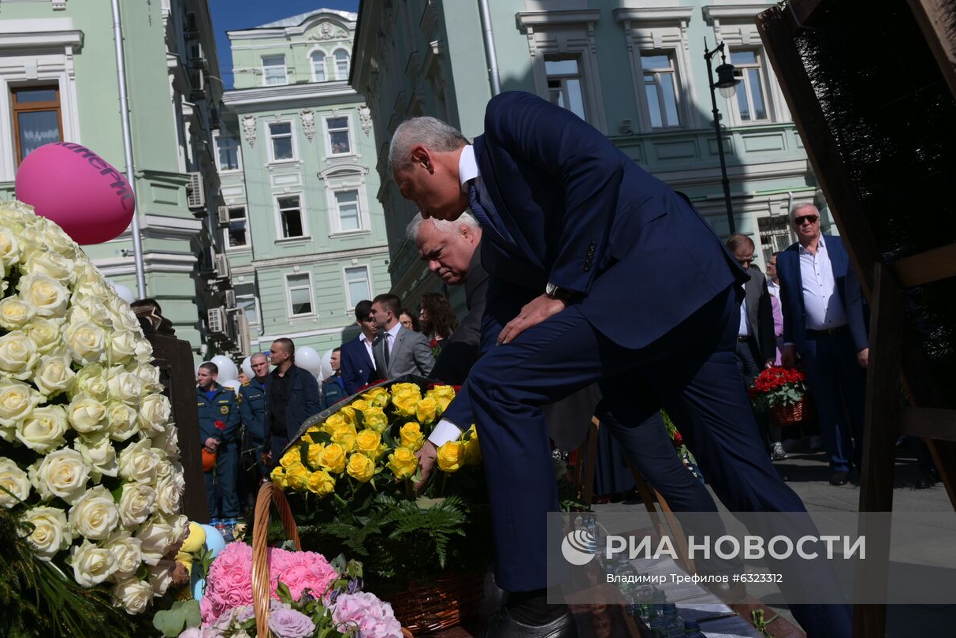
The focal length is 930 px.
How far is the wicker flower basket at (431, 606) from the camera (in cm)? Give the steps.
Edge pixels: (392, 607), (484, 587)
True size: about 29.7 cm
Size in pixels = sqrt((484 - 392)^2 + (607 - 587)^2) = 94 px
Distance = focal length * true size / size in pixels = 930 * 29.7 / 94 = 293.8 cm
